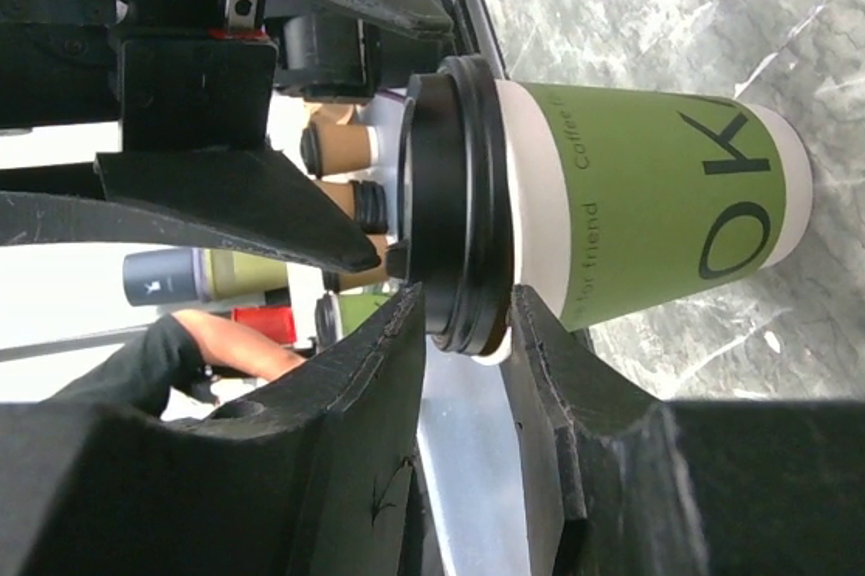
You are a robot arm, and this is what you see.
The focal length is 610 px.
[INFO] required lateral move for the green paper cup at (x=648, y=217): right
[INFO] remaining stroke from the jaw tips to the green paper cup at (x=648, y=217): 21 millimeters
